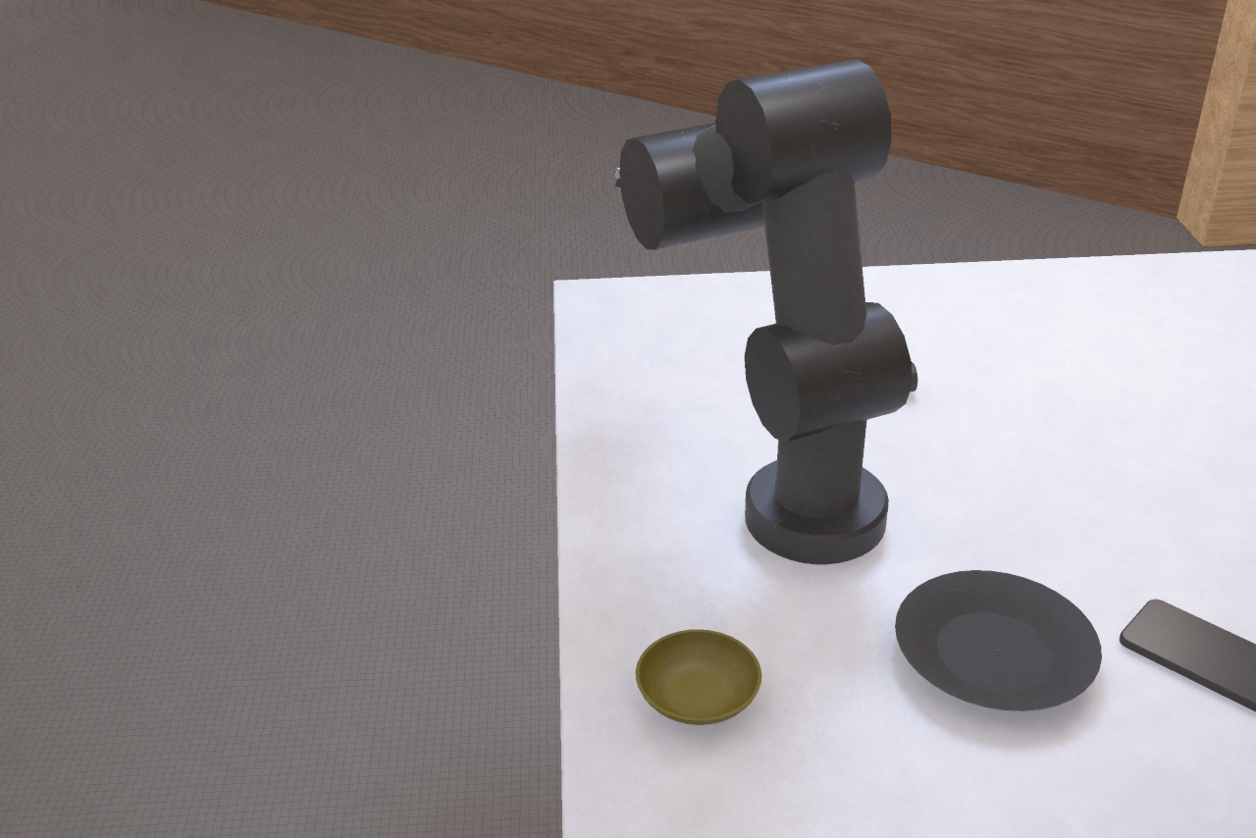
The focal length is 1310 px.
### Distance of the bowl near (698, 676) from the lens? Report lengths in meters. Use a full sentence.
The bowl near (698, 676) appears at a camera distance of 1.104 meters.

### Which is nearer to us in this shot, the plate near (998, 640) or pixel (922, 396)? Use a full sentence.
Out of the plate near (998, 640) and pixel (922, 396), closest to the camera is the plate near (998, 640).

### Depth estimate for pixel (920, 617), please. Report lengths in meters. Use a full sentence.
The distance between the lens and pixel (920, 617) is 1.145 meters.

### Judging by depth only, is pixel (897, 150) nearer to the viewer than pixel (1065, 616)? True or false?
false

### Depth check: is pixel (802, 302) in front of pixel (1099, 203) from the camera's point of view? True or false?
true

### camera to pixel (506, 584) distance pls
Report lengths in meters. Use a full sentence.
Seen from the camera, pixel (506, 584) lies at a depth of 2.201 meters.

